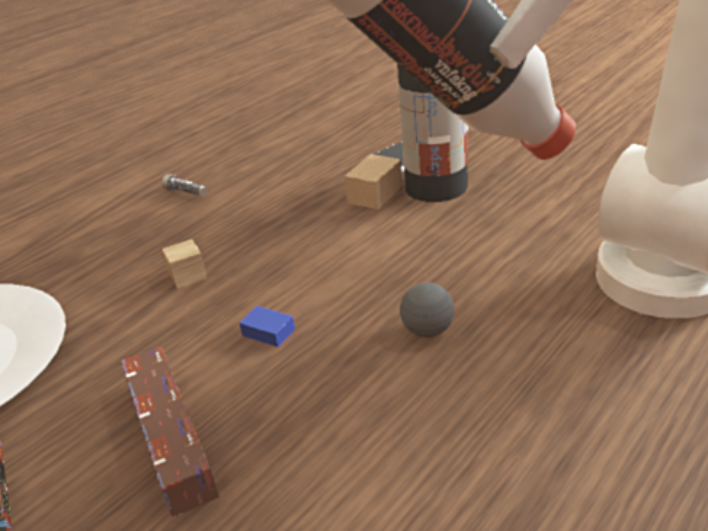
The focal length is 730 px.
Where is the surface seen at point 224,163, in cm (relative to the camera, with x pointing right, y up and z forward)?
(-20.4, 16.0, 116.5)

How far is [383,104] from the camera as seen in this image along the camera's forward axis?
130.5 centimetres

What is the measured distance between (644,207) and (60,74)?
1.336m

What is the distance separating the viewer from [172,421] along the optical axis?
25.55 inches

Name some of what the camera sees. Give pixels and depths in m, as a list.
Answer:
- ball (426,310): 0.731 m
- cube (185,264): 0.877 m
- block (266,326): 0.779 m
- box (169,432): 0.638 m

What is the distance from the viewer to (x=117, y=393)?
29.28 inches

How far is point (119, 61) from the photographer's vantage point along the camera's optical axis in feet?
5.424

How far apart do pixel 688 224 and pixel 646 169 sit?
72 mm

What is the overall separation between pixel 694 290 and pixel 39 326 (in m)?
0.705

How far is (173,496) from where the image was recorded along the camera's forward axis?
598mm

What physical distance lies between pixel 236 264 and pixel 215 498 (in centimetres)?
36.2

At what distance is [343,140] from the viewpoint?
1194 mm

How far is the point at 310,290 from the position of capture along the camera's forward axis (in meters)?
0.858

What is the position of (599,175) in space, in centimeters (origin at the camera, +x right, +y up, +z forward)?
(34.1, 12.5, 101.6)

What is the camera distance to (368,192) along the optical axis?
3.246ft
